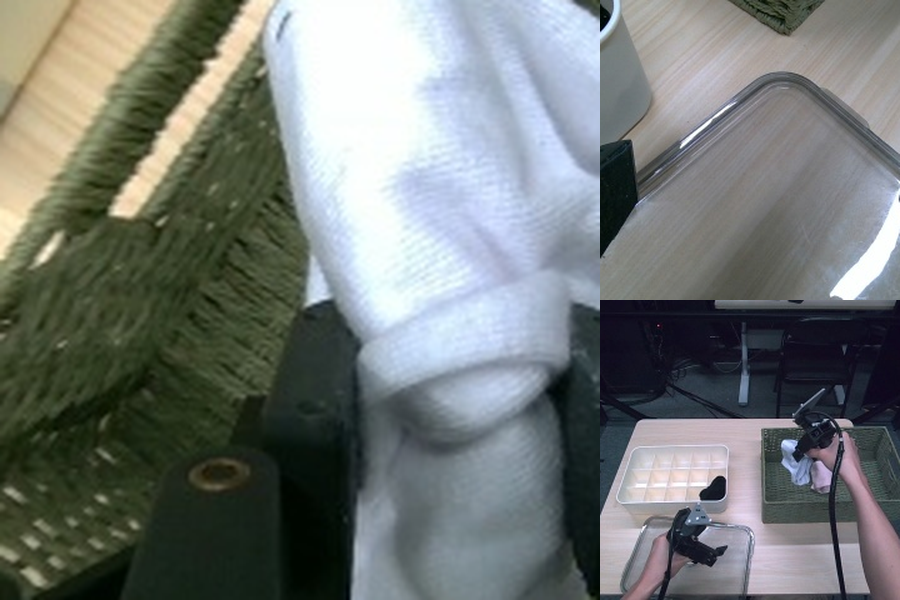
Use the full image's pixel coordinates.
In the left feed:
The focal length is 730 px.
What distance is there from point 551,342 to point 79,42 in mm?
259

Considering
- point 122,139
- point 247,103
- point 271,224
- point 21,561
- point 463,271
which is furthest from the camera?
point 271,224

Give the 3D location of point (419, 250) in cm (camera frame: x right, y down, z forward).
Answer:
(1.5, -0.6, 8.8)

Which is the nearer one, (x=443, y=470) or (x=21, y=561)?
(x=443, y=470)

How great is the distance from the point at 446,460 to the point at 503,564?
1.6 centimetres

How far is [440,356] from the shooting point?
0.09 m

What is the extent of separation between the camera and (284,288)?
0.27 meters

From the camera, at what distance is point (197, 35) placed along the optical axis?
0.17 m

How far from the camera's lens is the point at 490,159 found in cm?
9.0

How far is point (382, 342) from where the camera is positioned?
3.51 inches

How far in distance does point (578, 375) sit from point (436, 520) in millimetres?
26

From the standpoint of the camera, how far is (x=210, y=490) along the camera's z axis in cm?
7.1

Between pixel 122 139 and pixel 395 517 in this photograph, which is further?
pixel 122 139

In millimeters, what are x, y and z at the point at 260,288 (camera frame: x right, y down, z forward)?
(-13, -4, 271)

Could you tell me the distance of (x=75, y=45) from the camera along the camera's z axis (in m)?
0.29

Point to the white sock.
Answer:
[517, 214]

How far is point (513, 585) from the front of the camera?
0.300 ft

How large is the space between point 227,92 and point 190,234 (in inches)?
1.88
